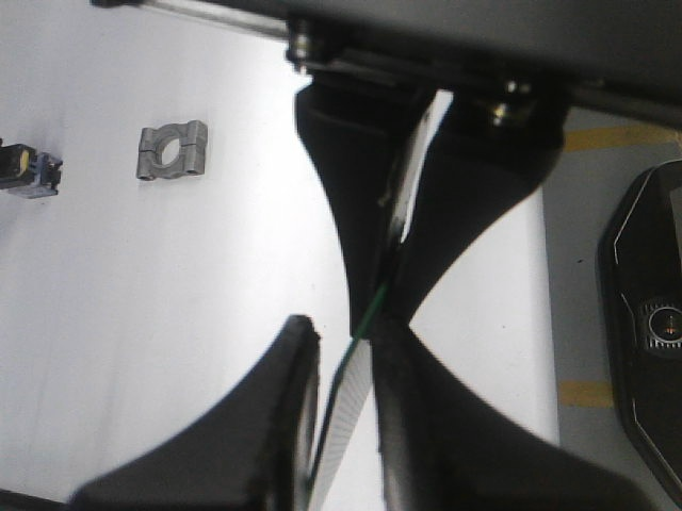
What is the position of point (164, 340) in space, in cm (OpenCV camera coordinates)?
(-11.3, 6.8, 33.6)

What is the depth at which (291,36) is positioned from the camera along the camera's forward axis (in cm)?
8.8

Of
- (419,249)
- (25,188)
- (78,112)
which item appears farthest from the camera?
(78,112)

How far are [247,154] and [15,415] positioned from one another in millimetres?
241

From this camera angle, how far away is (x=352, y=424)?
167 mm

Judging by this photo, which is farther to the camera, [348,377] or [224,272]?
[224,272]

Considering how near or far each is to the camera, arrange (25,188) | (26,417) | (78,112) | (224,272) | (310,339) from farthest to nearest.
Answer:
(78,112)
(25,188)
(26,417)
(224,272)
(310,339)

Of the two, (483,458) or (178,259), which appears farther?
(178,259)

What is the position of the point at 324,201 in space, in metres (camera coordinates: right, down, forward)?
(-0.011, -0.020, 0.318)

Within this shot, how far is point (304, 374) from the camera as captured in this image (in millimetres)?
88

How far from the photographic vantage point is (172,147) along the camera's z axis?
368 mm

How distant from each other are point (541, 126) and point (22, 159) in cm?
38.2

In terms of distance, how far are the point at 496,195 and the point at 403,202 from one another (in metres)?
0.03

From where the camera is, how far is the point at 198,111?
37.3 cm

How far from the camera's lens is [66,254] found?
383mm

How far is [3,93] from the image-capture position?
45.1cm

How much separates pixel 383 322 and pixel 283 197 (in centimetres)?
22.9

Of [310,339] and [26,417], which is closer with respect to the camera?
[310,339]

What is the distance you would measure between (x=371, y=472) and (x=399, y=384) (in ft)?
0.70

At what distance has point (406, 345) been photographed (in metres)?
0.10

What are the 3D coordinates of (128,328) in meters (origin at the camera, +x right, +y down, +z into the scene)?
(-0.141, 0.062, 0.348)

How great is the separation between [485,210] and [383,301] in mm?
39

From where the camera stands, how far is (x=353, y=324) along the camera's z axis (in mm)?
141
